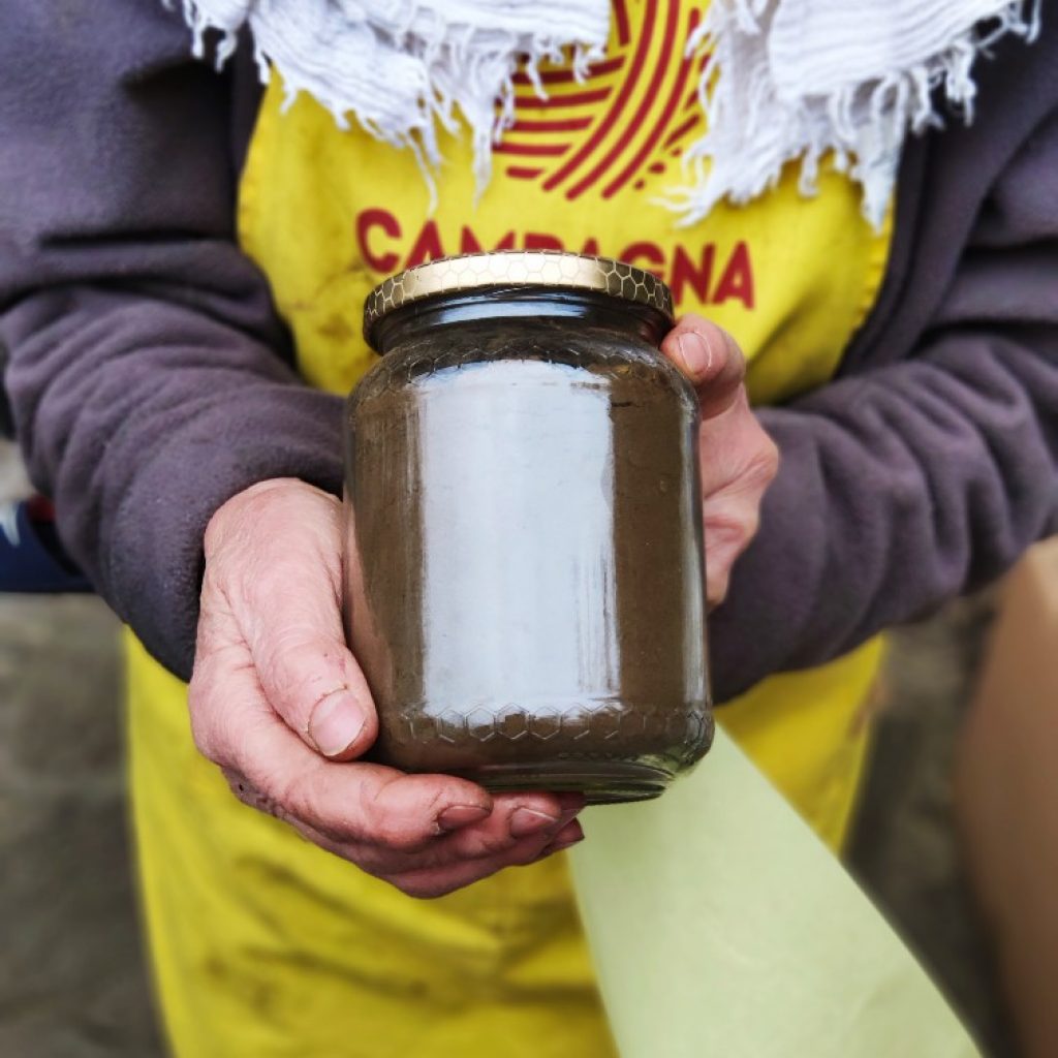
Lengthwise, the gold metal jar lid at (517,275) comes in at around 7.5 cm.
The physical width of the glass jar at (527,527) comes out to 9.1 cm.
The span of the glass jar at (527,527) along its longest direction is 13.6 cm.
